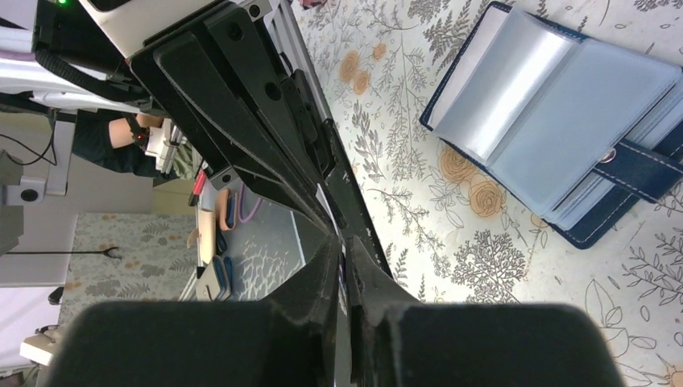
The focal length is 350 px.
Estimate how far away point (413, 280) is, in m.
0.303
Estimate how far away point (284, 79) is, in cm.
20.7
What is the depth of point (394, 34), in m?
0.366
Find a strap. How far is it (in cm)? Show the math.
Pixel: (643, 172)
Edge pixels: (629, 191), (649, 150)
Size in the image = sqrt((649 - 629)^2 + (191 - 150)^2) = 46 px
Actual size: about 2.2 cm
Distance from the camera = focal length * actual size / size in the image = 350 * 2.2 / 46 = 16.7 cm
